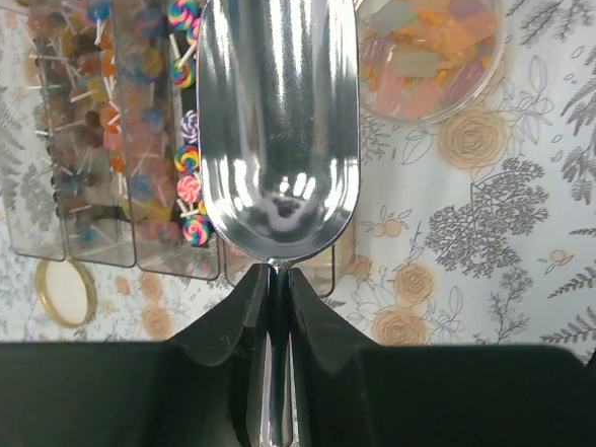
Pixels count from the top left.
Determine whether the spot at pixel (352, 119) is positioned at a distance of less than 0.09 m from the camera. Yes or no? No.
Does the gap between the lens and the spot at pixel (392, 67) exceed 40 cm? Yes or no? No.
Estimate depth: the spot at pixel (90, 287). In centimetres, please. Approximately 42 cm.
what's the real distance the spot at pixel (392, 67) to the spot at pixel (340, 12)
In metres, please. About 0.14 m, straight-line.
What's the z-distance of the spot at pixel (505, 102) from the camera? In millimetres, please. 247 mm, roughly.
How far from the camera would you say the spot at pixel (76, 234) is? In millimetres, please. Looks like 395 mm.
